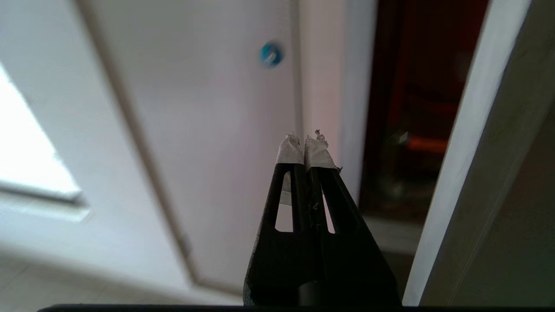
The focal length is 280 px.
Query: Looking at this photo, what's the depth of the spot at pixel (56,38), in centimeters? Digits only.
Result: 75.7
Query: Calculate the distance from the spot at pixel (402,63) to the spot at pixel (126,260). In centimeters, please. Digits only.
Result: 142.6
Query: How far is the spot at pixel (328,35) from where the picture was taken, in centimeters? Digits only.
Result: 54.9
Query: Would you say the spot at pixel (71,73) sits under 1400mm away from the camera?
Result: yes
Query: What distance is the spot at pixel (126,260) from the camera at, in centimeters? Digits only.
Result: 132.4
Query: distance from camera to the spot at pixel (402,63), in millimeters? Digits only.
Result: 453
